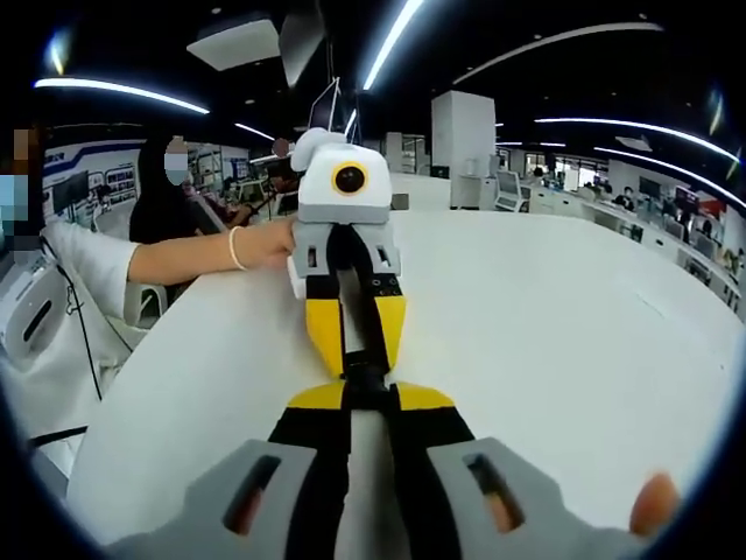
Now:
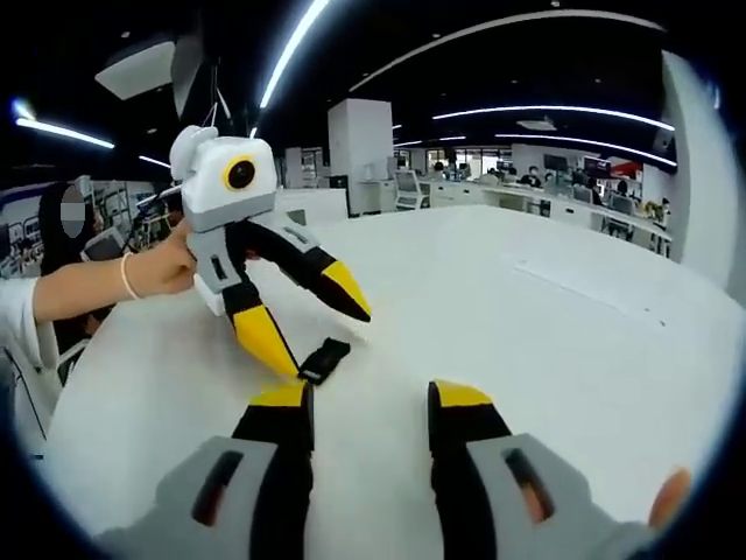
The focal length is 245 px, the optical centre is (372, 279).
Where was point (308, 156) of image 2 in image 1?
[409, 143]
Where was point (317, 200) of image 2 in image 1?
[420, 187]
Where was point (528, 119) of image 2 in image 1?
[626, 136]
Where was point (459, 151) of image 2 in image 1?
[558, 158]
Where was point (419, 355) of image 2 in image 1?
[575, 337]
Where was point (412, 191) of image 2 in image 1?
[512, 193]
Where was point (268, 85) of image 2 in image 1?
[372, 68]
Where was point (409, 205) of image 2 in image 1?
[508, 207]
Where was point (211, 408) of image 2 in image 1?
[403, 363]
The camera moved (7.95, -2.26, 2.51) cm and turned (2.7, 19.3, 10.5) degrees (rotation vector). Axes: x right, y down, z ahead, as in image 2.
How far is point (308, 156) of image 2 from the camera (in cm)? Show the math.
In image 1: (409, 143)
Lens distortion: too large to triangulate
Depth ≈ 516.8 cm
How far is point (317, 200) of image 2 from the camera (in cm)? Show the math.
In image 1: (420, 187)
Lens distortion: small
Without the rotation = (420, 187) rotated by (-2.7, -19.3, -10.5) degrees = (321, 200)
Shift in x = 321 - 317 = 4 px, too small to triangulate
Depth ≈ 203.8 cm
